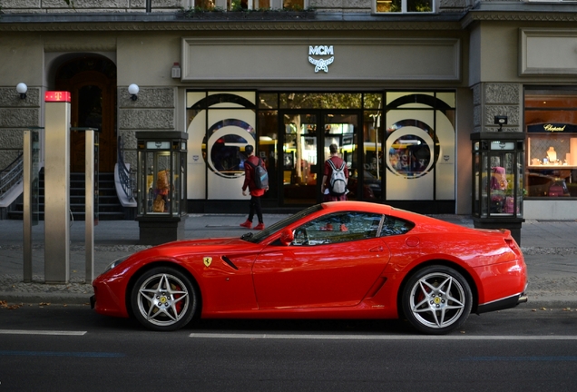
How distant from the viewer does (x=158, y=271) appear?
7566mm

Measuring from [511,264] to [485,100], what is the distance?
1187 cm

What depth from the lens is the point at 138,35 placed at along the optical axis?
20078 millimetres

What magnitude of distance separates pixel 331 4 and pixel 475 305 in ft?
44.5

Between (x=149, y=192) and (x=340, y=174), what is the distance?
12.1 ft

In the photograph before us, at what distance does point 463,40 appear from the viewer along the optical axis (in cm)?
1978

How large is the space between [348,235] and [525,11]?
12.5 meters

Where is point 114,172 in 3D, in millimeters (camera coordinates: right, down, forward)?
(-4332, -577, 19953)

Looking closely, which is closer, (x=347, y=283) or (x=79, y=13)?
(x=347, y=283)

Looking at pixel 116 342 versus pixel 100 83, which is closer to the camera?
pixel 116 342

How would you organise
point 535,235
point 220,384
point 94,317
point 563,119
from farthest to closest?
point 563,119, point 535,235, point 94,317, point 220,384

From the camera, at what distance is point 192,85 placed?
795 inches

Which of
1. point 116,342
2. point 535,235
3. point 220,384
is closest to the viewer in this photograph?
point 220,384

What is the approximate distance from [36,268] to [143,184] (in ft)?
8.94

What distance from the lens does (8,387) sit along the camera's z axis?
5672mm

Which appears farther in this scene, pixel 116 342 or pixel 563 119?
pixel 563 119

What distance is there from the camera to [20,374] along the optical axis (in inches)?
239

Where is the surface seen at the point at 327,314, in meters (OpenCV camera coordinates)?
(0.36, 1.11, 7.51)

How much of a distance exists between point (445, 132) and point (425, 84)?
1343mm

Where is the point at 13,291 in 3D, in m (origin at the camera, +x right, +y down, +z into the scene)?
(-3.30, 1.15, 9.59)

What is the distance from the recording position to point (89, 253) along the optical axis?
33.7 ft

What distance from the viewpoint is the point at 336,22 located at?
19.6 meters

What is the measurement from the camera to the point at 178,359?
6.58 metres
